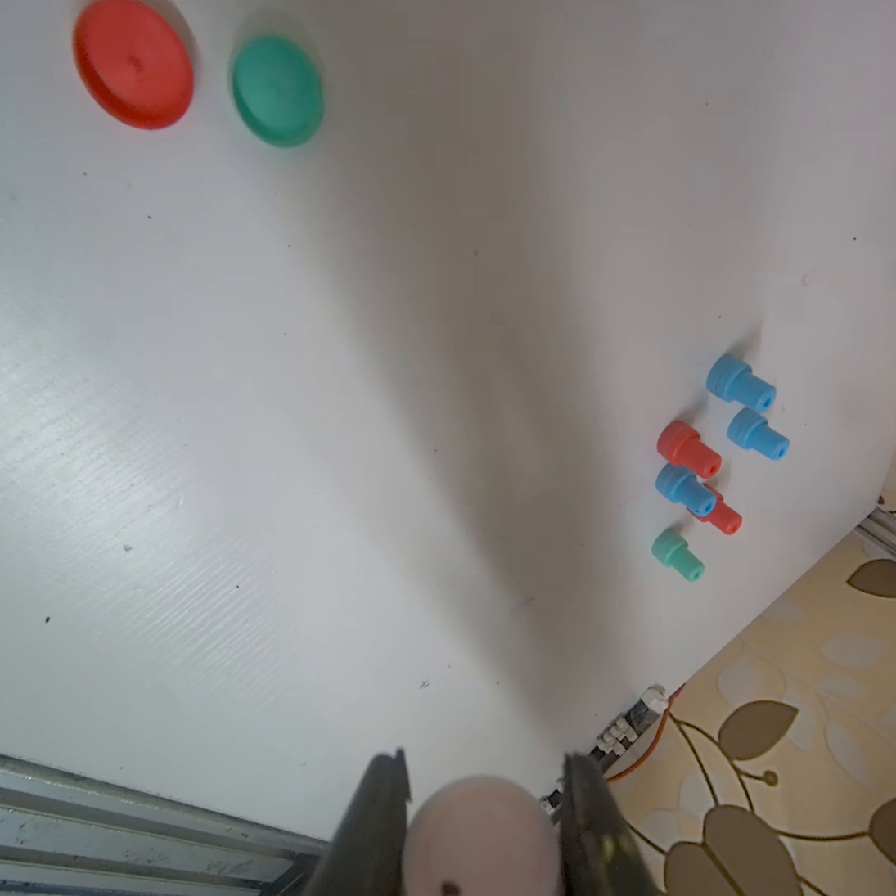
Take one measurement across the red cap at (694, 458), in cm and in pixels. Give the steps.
True size ~ 4.2 cm
Edge pixels: (664, 429), (712, 476)
Apparent size = sqrt((712 - 664)**2 + (476 - 429)**2) = 67 px
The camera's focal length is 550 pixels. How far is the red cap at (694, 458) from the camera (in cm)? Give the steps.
Distance from the camera = focal length * true size / apparent size = 550 * 4.2 / 67 = 34.5 cm
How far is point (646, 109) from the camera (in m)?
0.238
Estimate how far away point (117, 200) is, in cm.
16.0
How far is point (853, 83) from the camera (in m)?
0.297
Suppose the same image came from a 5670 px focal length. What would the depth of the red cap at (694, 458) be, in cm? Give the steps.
Distance from the camera = focal length * true size / apparent size = 5670 * 4.2 / 67 = 355.4 cm
